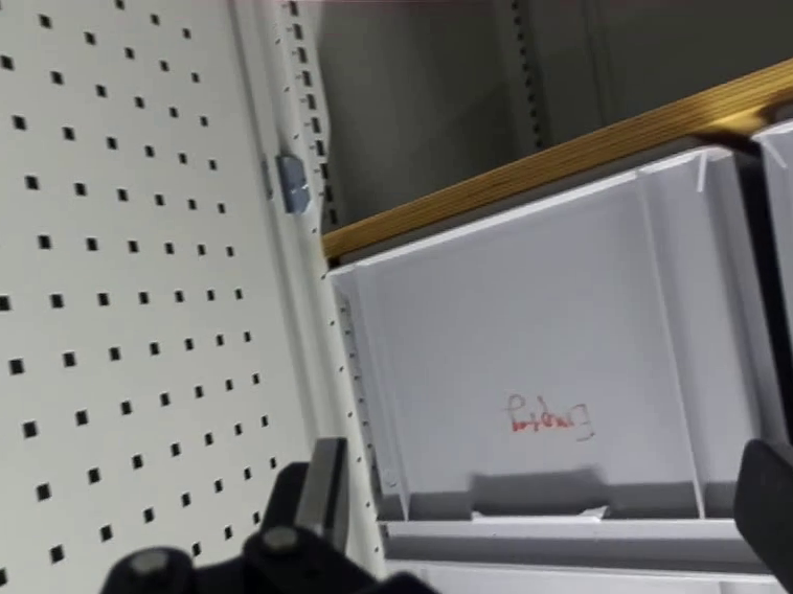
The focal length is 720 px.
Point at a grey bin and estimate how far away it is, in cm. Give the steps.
Position in the image: (560, 351)
Edges: (530, 202), (596, 509)
Size in pixels = sqrt((596 - 530)^2 + (509 - 202)^2) = 314 px
Physical size ≈ 26.8 cm
Distance from the camera = focal length * physical size / size in pixels = 720 * 26.8 / 314 = 61.5 cm
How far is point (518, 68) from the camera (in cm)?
119.2
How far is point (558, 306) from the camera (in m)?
0.602
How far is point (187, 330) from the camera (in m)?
0.564
